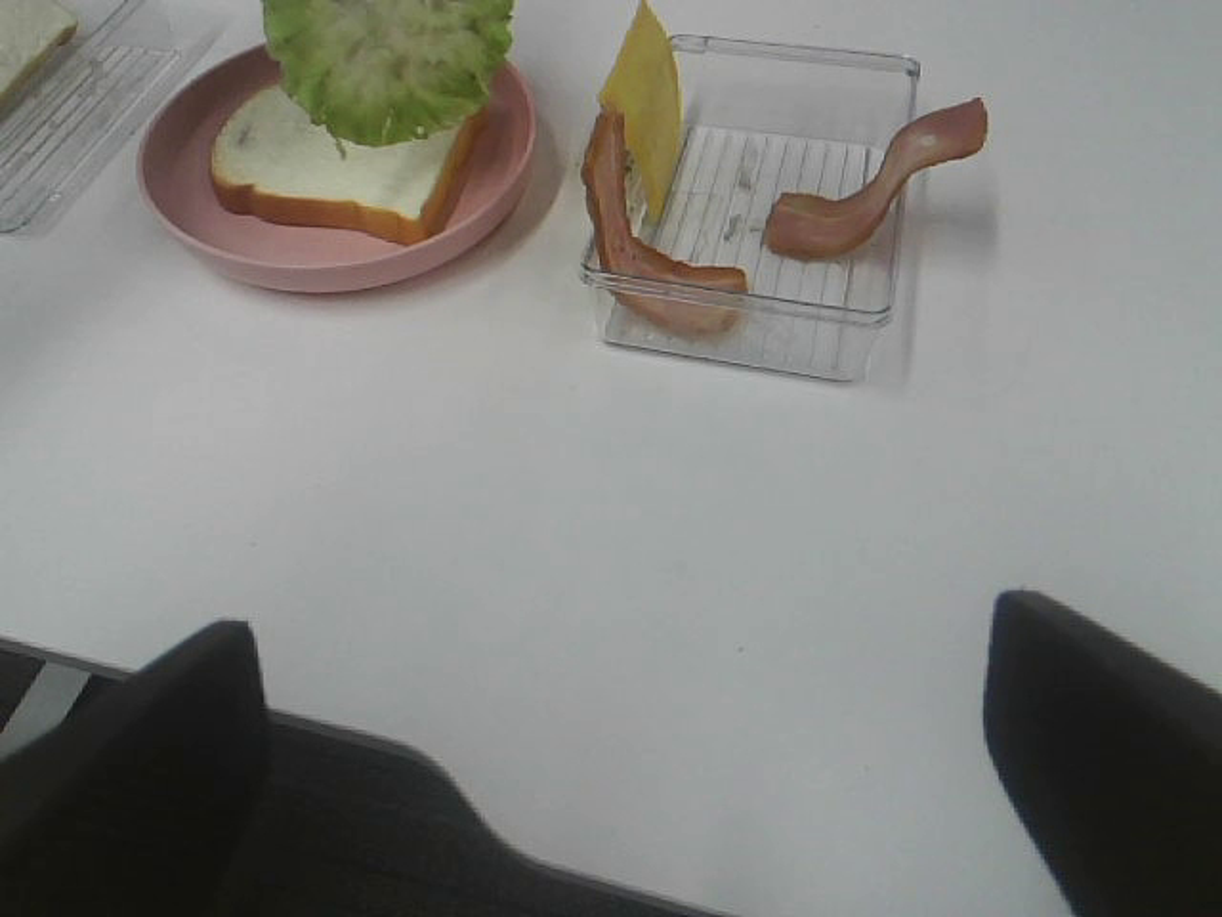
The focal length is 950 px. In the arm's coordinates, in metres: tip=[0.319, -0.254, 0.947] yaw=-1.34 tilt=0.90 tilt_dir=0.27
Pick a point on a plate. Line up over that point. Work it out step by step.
Plate: pixel (189, 237)
Going straight down, the gripper lands at: (629, 866)
Gap right in the image ~ -0.200 m
Gap up in the image ~ 0.269 m
Image right, in the arm's axes = (cos(yaw), sin(yaw)) = (cos(-1.34), sin(-1.34)) = (0.229, -0.973)
Image up, in the arm's axes = (-sin(yaw), cos(yaw)) = (0.973, 0.229)
Move = gap right * image right + gap up * image up = -0.200 * (0.229, -0.973) + 0.269 * (0.973, 0.229) = (0.216, 0.256) m
Target = tip + move = (0.319, -0.254) + (0.216, 0.256) = (0.535, 0.002) m
Length of the move = sqrt(0.216**2 + 0.256**2) = 0.335 m
Lined up already (within 0.02 m)? 0.335 >= 0.02, so no
